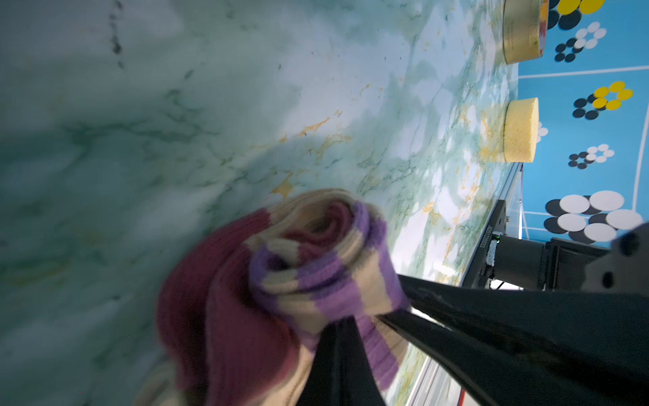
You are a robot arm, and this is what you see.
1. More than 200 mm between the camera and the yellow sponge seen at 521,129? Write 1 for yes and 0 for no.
1
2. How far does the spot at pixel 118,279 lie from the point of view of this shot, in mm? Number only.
61
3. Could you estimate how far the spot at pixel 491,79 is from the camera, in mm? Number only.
299
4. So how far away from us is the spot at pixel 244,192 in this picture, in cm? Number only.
8.3
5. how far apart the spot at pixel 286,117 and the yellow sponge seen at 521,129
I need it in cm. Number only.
41.8
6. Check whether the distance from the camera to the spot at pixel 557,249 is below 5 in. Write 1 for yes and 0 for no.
0
